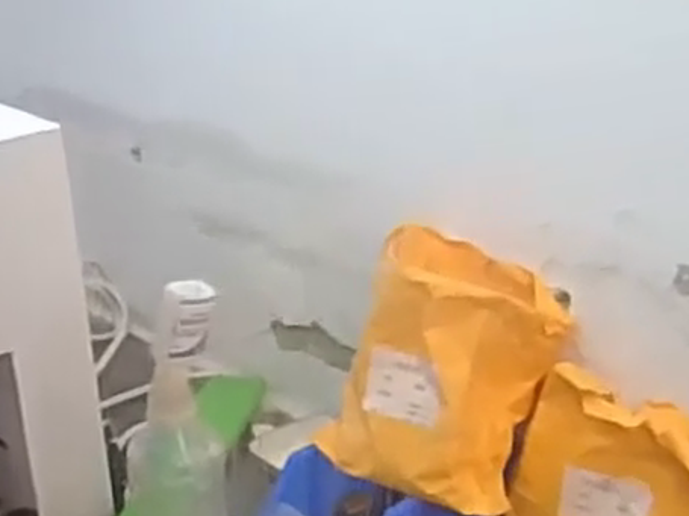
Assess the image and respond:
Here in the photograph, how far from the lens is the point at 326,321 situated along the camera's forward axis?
3.333 ft

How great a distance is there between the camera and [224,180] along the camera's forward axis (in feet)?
3.891

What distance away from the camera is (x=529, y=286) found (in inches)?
32.43

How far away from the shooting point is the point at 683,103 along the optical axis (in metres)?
0.729

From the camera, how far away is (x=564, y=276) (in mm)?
812

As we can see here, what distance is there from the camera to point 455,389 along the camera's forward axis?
816 millimetres

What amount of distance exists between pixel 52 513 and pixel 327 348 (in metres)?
0.298

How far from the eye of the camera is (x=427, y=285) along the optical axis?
2.667 ft

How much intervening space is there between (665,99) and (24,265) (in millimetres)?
456

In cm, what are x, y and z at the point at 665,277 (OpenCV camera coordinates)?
(21.8, 1.3, 75.3)

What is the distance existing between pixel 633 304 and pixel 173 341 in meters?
0.319

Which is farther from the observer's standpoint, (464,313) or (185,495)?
(464,313)

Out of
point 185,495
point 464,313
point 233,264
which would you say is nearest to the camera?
point 185,495

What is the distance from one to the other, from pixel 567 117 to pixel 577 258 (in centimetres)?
10.0

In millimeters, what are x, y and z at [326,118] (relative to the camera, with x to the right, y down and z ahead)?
(-16, -131, 1076)

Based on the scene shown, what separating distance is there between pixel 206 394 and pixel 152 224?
213 millimetres

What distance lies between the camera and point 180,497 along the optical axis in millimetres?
718

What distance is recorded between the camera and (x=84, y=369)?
0.857m

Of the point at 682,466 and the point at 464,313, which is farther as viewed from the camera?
the point at 464,313

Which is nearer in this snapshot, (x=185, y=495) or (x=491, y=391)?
(x=185, y=495)

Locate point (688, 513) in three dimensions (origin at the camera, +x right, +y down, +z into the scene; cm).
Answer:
(23.6, 17.6, 74.9)

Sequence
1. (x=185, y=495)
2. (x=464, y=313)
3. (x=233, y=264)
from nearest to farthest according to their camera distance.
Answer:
(x=185, y=495) → (x=464, y=313) → (x=233, y=264)

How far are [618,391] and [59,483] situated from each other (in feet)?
1.409
